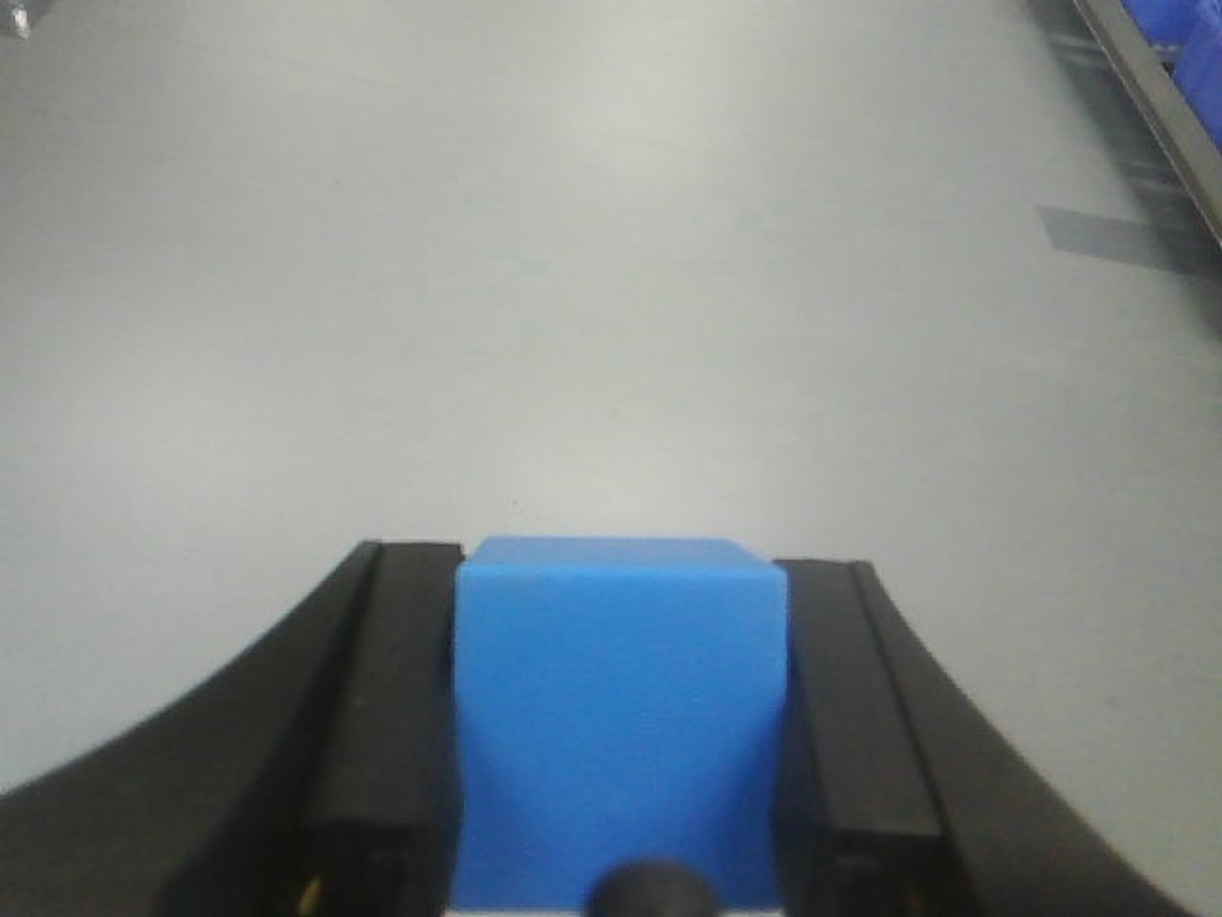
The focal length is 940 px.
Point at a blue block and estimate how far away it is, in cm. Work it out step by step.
Position in the image: (621, 663)
Endpoints: (619, 861), (621, 538)
Apparent size = sqrt((621 - 619)^2 + (861 - 538)^2) = 323 px
Real size ≈ 3.2 cm
Distance = focal length * real size / apparent size = 940 * 3.2 / 323 = 9.3 cm
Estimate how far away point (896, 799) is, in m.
0.07
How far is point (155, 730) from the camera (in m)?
0.08
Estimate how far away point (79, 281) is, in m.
1.33
